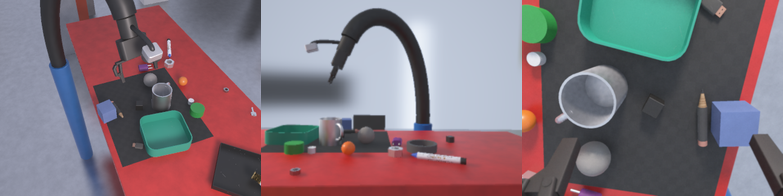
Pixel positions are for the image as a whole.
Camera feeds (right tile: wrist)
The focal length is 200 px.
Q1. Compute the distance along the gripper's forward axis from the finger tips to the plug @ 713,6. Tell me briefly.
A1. The plug @ 713,6 is 21.8 centimeters ahead.

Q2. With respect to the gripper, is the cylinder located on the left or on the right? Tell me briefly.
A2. Pretty sure it's left.

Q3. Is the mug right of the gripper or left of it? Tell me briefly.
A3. left

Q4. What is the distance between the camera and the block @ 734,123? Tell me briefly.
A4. Close to 27.5 centimeters.

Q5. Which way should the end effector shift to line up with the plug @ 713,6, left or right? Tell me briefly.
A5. Confirmed: right.

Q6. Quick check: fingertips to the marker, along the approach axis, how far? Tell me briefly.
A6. Around 14.5 centimeters to go.

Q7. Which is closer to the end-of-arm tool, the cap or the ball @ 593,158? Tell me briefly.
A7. Closest is the ball.

